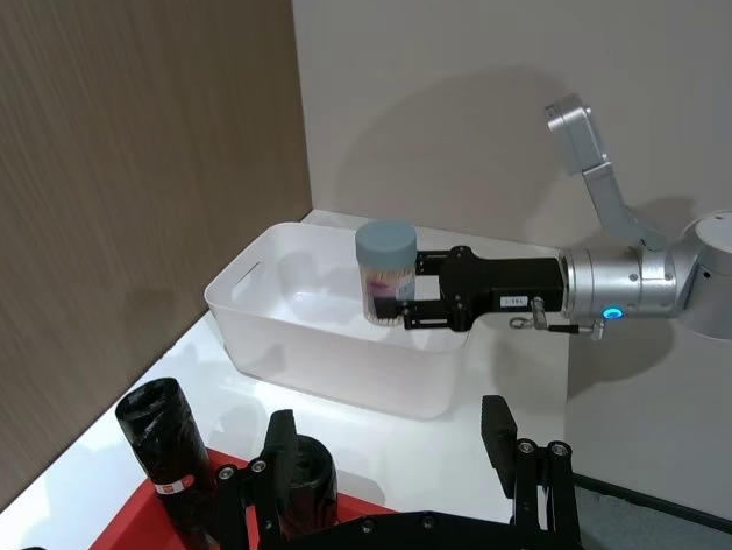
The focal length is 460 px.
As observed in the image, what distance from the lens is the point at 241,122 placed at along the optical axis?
26.15 inches

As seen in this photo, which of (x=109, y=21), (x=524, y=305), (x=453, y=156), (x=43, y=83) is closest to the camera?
(x=524, y=305)

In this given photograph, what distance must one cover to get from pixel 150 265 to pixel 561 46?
61.5cm

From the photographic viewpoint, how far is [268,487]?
15.5 centimetres

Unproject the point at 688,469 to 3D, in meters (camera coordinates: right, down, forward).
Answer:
(0.655, 0.394, 0.924)

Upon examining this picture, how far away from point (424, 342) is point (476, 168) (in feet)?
1.053

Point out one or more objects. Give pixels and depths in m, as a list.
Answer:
- black rolls (170,442): 0.334 m

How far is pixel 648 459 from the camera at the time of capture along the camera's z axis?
95.0 centimetres

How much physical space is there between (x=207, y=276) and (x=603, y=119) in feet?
2.013

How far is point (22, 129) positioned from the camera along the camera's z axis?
0.390 meters

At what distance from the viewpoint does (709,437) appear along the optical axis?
34.02 inches

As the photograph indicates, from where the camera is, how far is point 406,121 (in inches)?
30.01

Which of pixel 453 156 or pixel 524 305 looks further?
pixel 453 156

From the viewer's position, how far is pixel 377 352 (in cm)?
45.1

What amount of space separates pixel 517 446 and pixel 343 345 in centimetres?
31.4

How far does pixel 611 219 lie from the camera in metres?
0.325

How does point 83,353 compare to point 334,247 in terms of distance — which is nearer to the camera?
point 83,353

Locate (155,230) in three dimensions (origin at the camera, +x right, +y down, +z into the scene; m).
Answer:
(-0.254, -0.054, 0.553)
